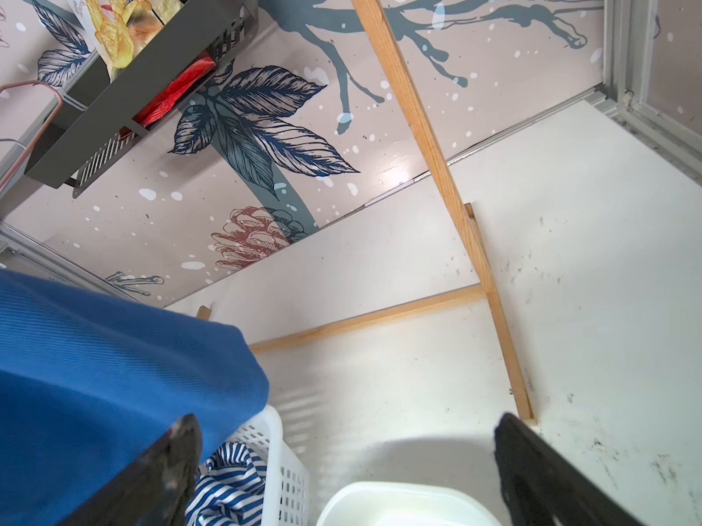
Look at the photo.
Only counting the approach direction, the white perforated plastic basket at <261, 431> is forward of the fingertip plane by 14.1 cm.
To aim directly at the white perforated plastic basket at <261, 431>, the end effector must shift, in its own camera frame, down.
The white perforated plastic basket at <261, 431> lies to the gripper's left.
